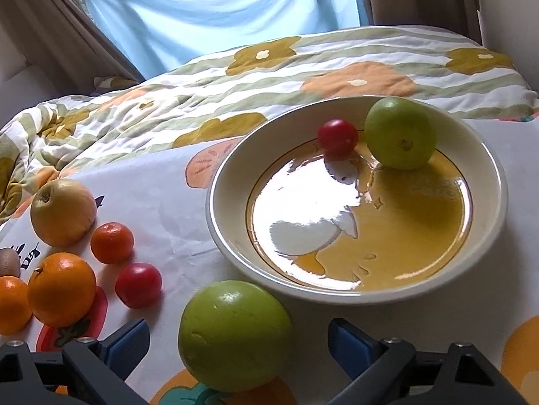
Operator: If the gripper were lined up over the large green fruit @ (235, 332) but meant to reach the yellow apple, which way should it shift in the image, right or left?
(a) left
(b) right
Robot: (a)
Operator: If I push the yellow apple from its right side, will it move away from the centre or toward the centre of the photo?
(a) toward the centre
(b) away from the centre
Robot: (b)
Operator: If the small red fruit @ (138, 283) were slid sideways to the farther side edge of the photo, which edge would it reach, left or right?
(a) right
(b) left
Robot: (a)
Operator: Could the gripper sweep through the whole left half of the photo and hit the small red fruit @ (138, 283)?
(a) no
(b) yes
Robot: (b)
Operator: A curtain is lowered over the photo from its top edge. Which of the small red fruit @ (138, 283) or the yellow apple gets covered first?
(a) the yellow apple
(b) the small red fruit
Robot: (a)
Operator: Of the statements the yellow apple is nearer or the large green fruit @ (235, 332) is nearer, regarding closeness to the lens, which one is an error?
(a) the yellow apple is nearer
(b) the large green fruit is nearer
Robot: (a)
